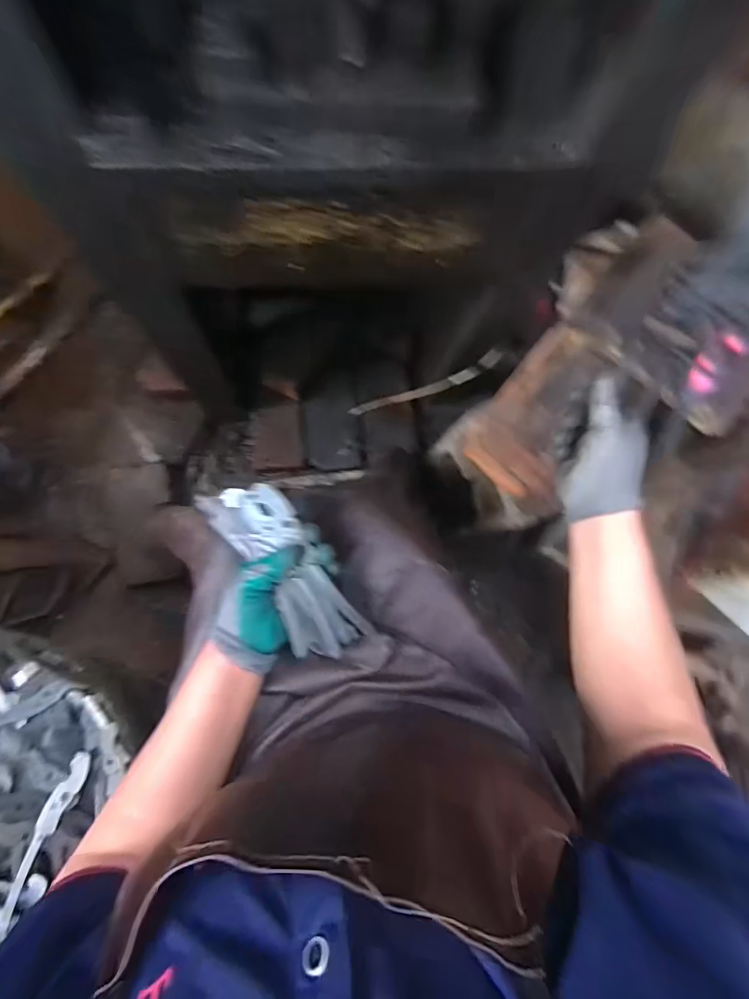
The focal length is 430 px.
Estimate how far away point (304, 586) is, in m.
0.393
